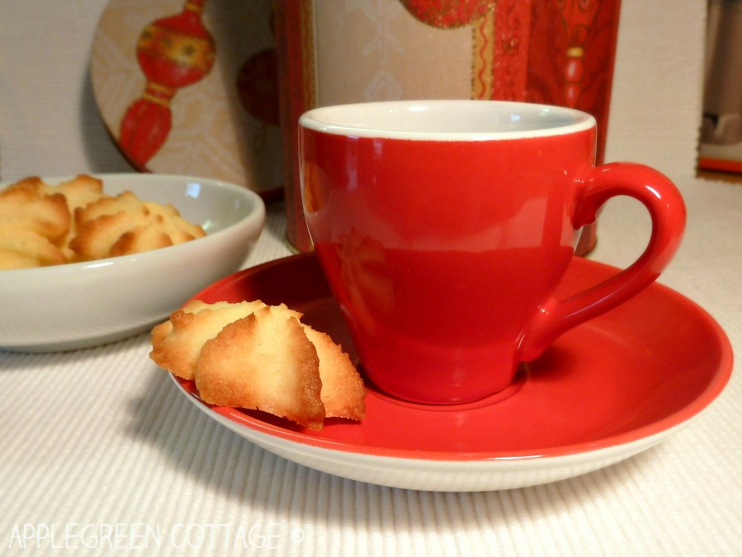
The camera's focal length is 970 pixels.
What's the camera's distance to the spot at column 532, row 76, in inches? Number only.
11.3
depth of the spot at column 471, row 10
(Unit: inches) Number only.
10.8
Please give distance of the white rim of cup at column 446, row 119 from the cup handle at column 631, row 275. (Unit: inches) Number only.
2.7
